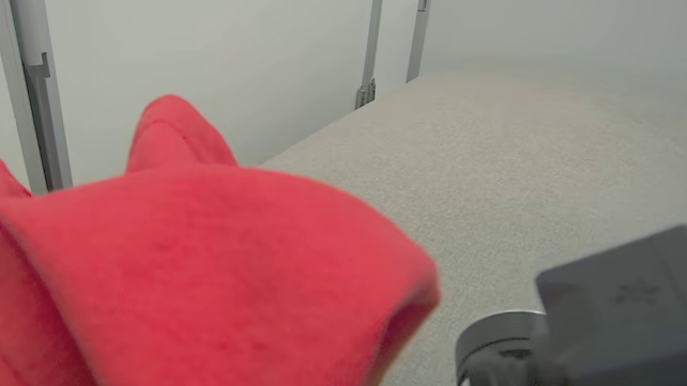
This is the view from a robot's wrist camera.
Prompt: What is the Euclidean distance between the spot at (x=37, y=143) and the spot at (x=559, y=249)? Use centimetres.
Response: It's about 64.6 cm.

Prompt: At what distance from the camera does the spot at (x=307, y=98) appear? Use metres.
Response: I'd say 1.313 m.

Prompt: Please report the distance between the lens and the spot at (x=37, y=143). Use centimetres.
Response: It's about 65.5 cm away.

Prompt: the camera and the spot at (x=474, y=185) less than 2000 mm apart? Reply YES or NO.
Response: YES

